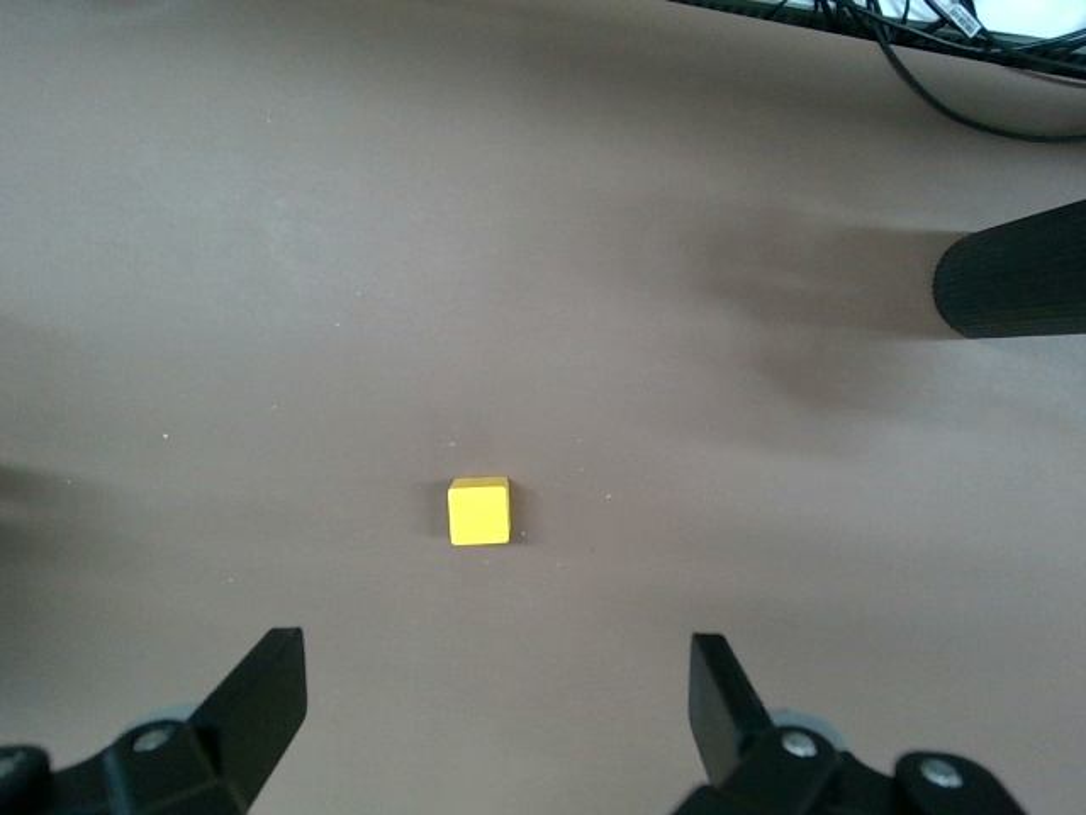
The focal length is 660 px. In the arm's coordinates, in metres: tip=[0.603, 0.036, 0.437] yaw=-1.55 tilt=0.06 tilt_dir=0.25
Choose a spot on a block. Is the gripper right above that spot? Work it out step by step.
Block: at (477, 500)
Going straight down, the gripper lands at: (538, 449)
Gap right in the picture ≈ -0.051 m
Gap up in the picture ≈ -0.036 m
Picture right, in the arm's axes = (cos(yaw), sin(yaw)) = (cos(-1.55), sin(-1.55)) = (0.021, -1.000)
Picture up, in the arm's axes = (-sin(yaw), cos(yaw)) = (1.000, 0.021)
Move = gap right × picture right + gap up × picture up = -0.051 × (0.021, -1.000) + (-0.036) × (1.000, 0.021) = (-0.037, 0.050) m
New position = tip + move = (0.603, 0.036) + (-0.037, 0.050) = (0.566, 0.086) m
Length of the move = √((-0.037)² + 0.050²) = 0.062 m
Lined up (within 0.02 m)? 0.062 ≥ 0.02, so no
